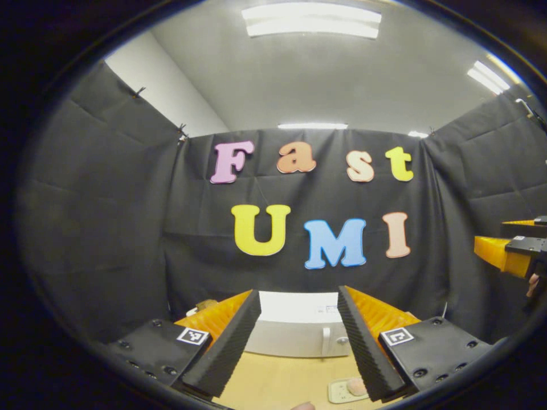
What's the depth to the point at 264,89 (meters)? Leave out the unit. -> 2.299
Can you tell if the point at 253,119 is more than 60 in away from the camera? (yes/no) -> Yes.
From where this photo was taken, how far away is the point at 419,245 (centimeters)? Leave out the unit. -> 87.2
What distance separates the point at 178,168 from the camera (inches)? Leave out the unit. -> 48.7
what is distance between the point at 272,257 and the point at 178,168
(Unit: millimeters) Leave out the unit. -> 1002
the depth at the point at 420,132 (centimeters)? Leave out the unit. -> 241.3
